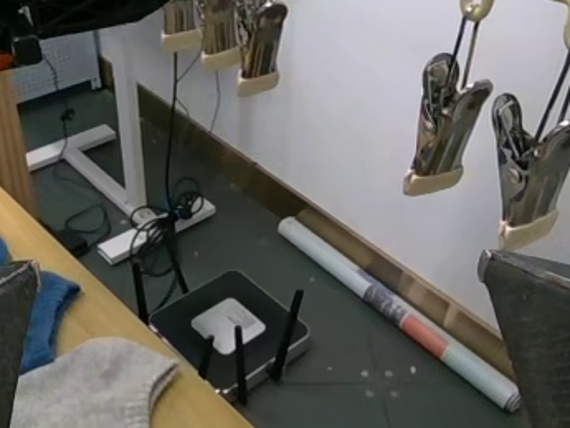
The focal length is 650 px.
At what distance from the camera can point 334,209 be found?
1387 millimetres

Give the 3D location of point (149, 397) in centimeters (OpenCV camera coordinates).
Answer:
(-8.5, 11.4, 39.4)

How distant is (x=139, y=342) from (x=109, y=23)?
216 mm

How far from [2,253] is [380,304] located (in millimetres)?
962

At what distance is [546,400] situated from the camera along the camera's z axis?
93mm

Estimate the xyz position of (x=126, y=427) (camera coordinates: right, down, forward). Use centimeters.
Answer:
(-9.6, 12.9, 37.9)

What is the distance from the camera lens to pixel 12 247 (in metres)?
0.51

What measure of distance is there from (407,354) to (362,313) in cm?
12.5

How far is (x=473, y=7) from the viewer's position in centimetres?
22.8

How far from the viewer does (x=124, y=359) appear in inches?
16.24

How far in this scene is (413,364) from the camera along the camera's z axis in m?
1.28

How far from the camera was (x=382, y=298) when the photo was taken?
1341 millimetres

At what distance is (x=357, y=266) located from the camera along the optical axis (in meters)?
1.40

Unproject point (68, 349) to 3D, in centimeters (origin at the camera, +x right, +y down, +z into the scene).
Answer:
(-14.7, 9.3, 42.4)

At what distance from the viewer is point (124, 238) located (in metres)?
1.44

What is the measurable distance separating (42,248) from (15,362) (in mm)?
443

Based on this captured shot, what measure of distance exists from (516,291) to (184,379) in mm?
344
